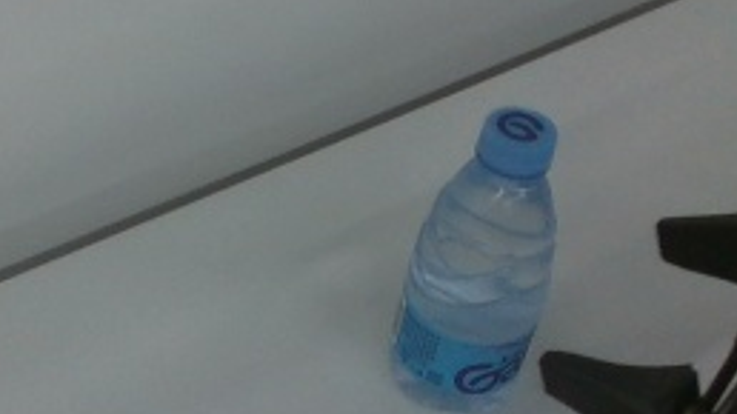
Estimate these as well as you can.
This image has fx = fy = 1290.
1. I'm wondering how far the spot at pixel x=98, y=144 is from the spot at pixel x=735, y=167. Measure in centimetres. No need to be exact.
roughly 38 cm
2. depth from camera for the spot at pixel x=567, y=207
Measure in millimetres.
roughly 757 mm
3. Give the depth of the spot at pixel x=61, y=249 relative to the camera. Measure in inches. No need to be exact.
roughly 29 in
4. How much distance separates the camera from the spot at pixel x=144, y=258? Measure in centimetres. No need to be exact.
roughly 70 cm
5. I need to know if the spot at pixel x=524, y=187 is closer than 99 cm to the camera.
yes
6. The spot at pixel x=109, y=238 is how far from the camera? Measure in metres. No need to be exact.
roughly 0.70 m
